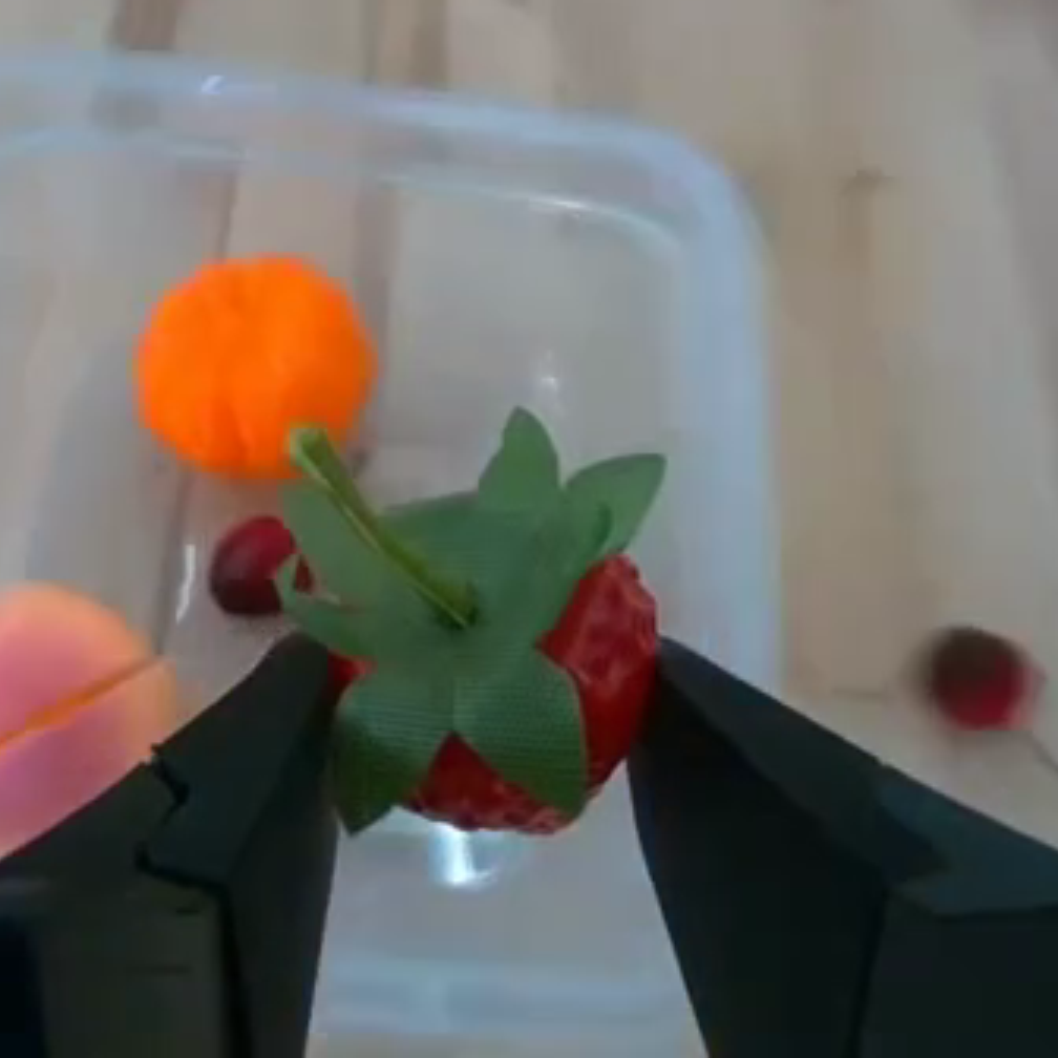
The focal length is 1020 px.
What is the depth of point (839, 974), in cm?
6.3
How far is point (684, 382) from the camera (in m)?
0.262
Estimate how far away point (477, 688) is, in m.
0.084
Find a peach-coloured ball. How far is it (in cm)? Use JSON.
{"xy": [23, 694], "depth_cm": 17.3}
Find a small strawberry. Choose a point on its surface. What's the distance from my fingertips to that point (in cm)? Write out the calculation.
Where the fingertips would meet: pixel (480, 679), depth: about 11.0 cm
Small strawberry: pixel (480, 612), depth: about 9.0 cm
Ahead = object depth - fingertip depth = 9.0 - 11.0 = -2.0 cm
Right of the fingertips: about -0.2 cm
Down from the fingertips: about -0.9 cm
Total distance = sqrt(ahead^2 + right^2 + down^2) = sqrt((-2.0)^2 + (-0.2)^2 + (-0.9)^2) = 2.2 cm
